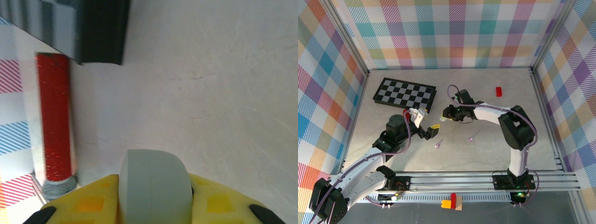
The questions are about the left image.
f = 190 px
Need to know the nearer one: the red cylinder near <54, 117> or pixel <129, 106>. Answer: Pixel <129, 106> is closest.
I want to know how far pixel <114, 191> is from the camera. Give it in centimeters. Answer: Pixel <114, 191> sits about 7.3 centimeters away.
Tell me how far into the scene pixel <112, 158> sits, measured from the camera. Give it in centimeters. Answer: Close to 22.5 centimeters.
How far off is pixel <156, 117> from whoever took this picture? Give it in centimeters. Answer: The camera is 16.2 centimeters from pixel <156, 117>.
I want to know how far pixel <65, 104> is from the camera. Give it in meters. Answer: Approximately 0.269 meters.
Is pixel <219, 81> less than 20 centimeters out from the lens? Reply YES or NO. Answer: YES.
